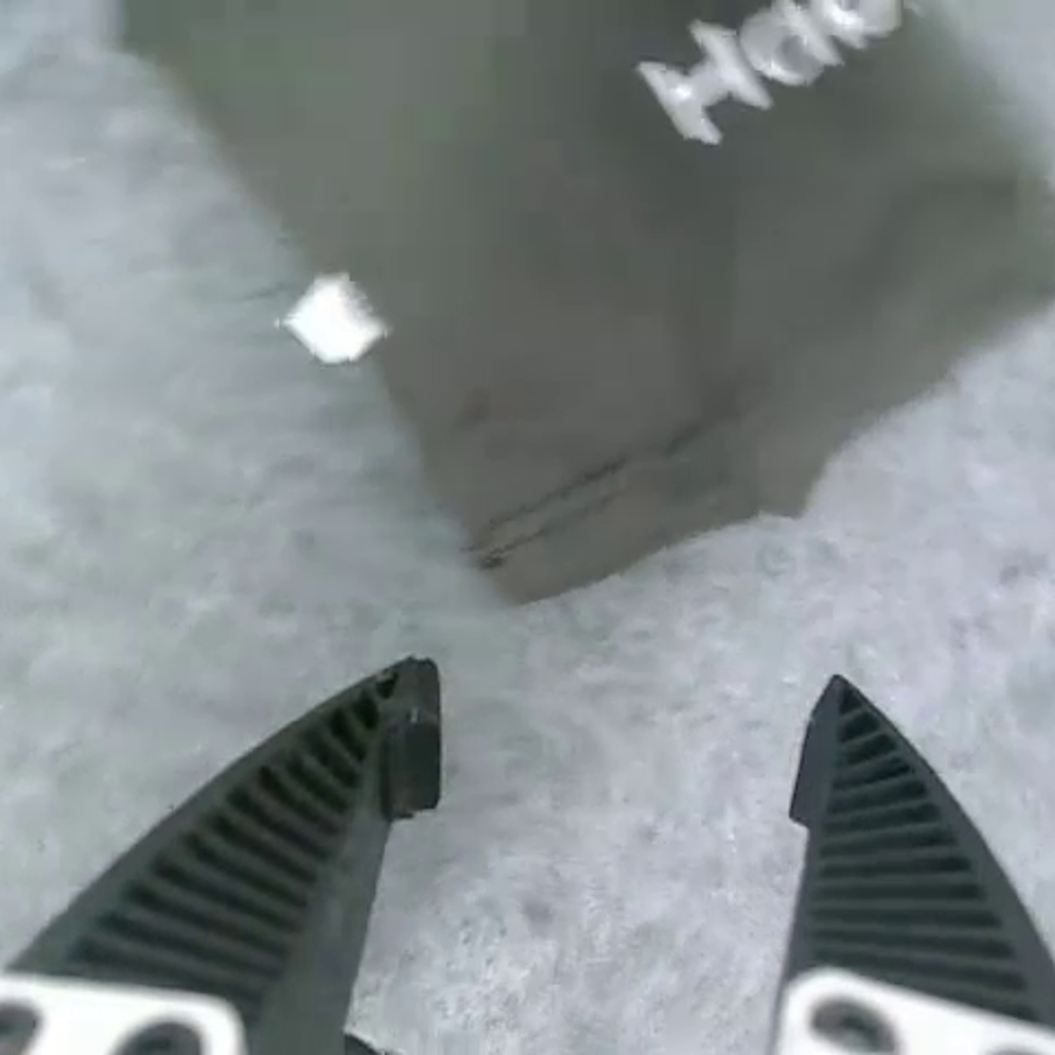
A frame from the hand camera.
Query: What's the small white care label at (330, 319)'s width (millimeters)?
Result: 18 millimeters
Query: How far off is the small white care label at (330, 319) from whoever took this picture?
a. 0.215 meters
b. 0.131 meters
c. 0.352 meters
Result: a. 0.215 meters
